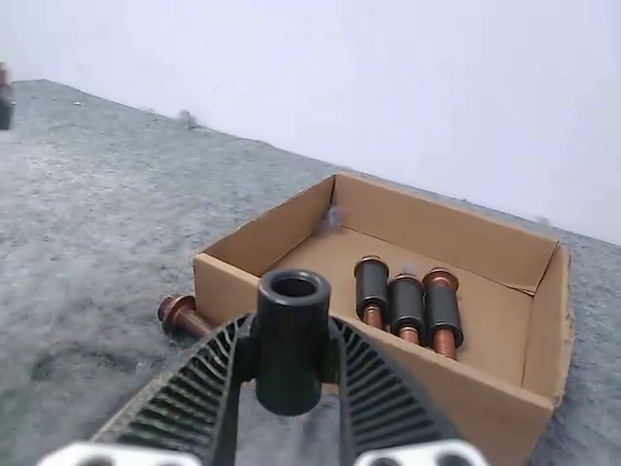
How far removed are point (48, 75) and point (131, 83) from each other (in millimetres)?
168

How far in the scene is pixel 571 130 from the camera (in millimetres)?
380

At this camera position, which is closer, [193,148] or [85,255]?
[85,255]

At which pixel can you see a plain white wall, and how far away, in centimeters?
(389, 78), 43.0 centimeters

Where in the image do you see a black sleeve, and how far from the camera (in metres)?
(290, 334), 0.103 metres

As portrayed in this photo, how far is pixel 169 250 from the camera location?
0.28 metres

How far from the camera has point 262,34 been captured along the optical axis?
0.47m

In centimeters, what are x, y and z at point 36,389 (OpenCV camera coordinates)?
(-11.2, 6.2, 17.2)

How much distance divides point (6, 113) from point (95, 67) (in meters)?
0.50

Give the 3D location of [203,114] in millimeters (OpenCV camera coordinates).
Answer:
(-145, -148, 543)

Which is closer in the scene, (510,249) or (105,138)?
(510,249)

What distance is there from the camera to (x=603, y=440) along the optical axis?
7.41 inches

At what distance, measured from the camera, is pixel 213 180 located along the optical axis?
1.293 feet

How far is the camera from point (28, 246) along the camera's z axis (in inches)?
10.30

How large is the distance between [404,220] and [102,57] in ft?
1.63

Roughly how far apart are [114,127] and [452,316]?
1.434 feet

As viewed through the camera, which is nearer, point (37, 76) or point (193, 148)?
point (193, 148)

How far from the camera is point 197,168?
41.4 centimetres

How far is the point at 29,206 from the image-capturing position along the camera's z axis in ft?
1.00
